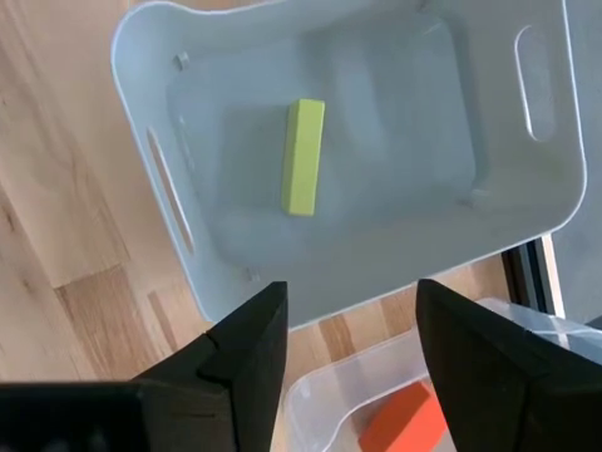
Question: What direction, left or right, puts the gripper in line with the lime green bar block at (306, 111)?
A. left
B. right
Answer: A

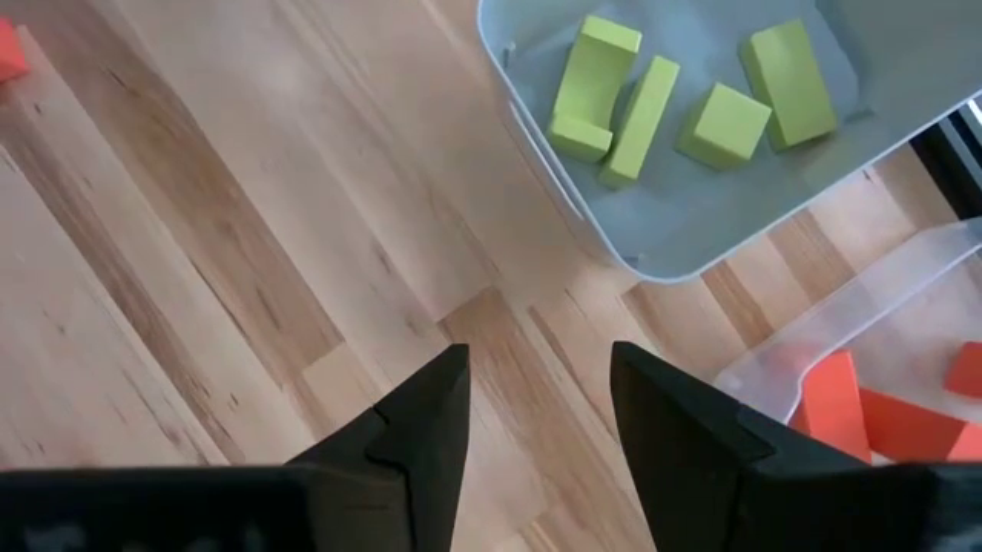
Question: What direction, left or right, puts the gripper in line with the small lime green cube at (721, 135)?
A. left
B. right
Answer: B

